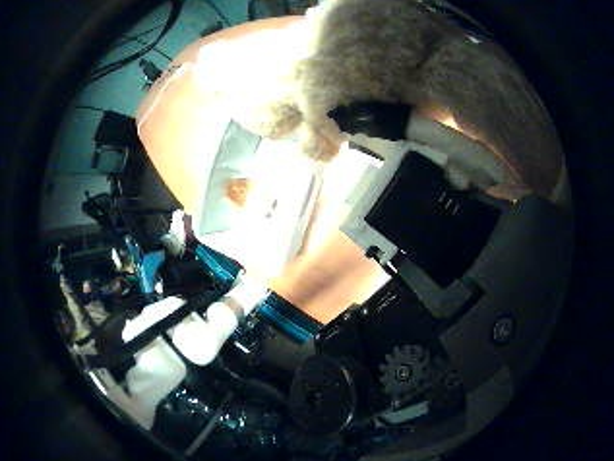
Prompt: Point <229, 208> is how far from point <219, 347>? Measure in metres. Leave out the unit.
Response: 0.392

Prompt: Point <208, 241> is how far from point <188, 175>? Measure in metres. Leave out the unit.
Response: 0.413

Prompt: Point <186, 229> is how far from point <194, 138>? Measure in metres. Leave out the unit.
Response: 0.913

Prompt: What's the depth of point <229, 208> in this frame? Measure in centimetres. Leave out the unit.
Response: 40.6

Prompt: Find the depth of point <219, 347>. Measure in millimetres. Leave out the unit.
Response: 264

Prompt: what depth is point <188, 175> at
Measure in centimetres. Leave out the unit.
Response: 48.4

